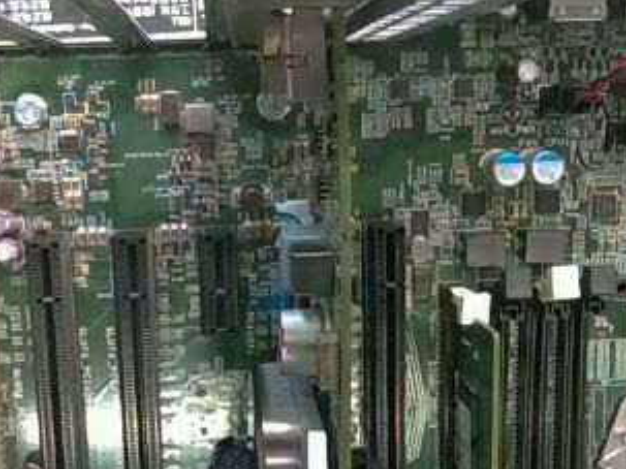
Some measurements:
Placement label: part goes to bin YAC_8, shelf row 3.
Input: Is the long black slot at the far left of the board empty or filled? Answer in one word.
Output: Empty
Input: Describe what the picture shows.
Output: It shows a green circuit board seen from above, with long black slots, small electronic parts and another board standing upright near the middle.
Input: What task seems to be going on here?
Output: Someone or a robot seems to be working on the inside of a computer, perhaps fitting or removing a part.
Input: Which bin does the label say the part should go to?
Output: Bin YAC_8
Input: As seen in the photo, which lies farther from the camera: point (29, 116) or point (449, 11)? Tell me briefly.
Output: Comparing how far point (29, 116) and point (449, 11) are from the camera, the farther is point (29, 116).
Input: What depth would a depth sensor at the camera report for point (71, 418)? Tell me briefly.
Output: Point (71, 418) sits 20.2 cm from the camera.
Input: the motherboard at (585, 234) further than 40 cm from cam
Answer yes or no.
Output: No
